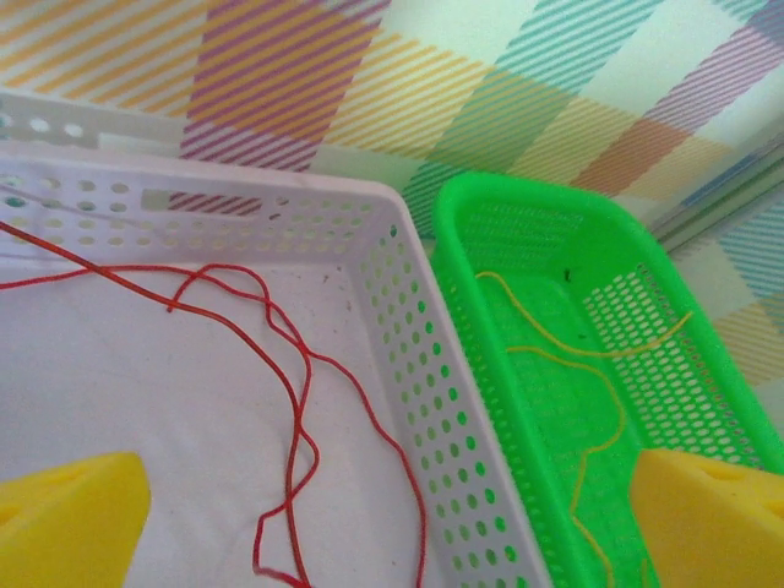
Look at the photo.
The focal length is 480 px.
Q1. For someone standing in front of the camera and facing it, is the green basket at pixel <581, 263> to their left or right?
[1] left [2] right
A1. 1

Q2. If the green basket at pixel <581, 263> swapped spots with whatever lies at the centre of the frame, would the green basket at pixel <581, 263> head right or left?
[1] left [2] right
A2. 1

